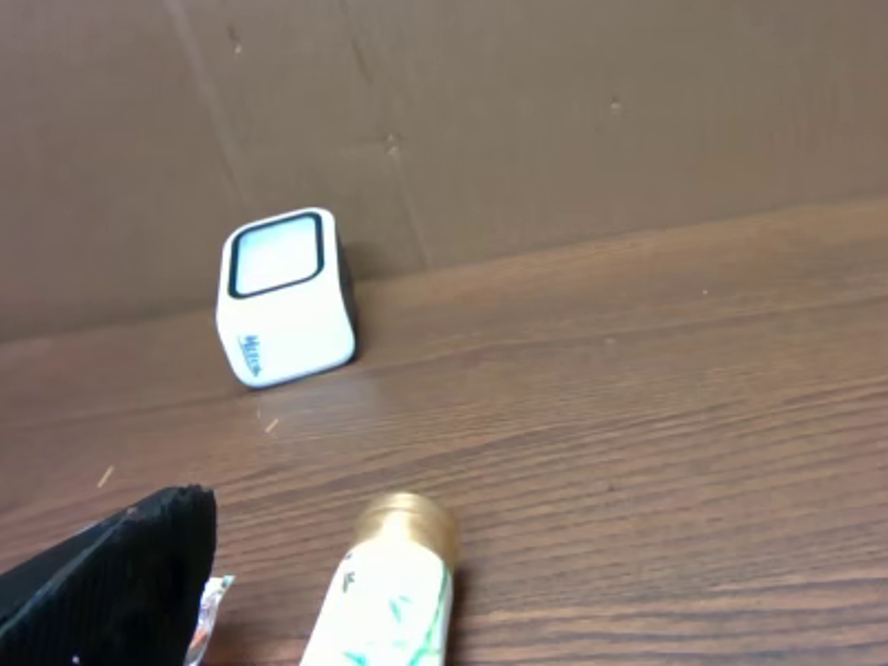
* **sideways move to the tube:** 6.4cm to the left
* **Wrist-cam up/down from the gripper's centerline toward the tube:** down
